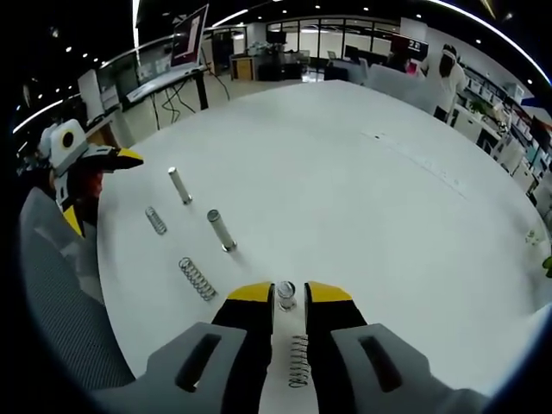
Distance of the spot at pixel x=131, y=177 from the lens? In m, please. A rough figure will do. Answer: The estimated depth of the spot at pixel x=131, y=177 from the camera is 0.30 metres.
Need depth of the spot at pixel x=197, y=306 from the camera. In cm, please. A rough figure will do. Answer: Relative to the camera, the spot at pixel x=197, y=306 sits at a depth of 15 centimetres.
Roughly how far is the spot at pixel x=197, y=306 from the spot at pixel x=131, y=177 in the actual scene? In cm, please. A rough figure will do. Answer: distance from the spot at pixel x=197, y=306 to the spot at pixel x=131, y=177 is roughly 33 centimetres
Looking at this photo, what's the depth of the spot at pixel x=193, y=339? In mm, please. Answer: In this image, the depth of the spot at pixel x=193, y=339 is roughly 48 millimetres.
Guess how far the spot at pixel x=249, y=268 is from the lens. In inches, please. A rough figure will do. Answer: Measured from the camera, the spot at pixel x=249, y=268 is 7 inches away.
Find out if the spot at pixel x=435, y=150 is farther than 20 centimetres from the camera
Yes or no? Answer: Yes.
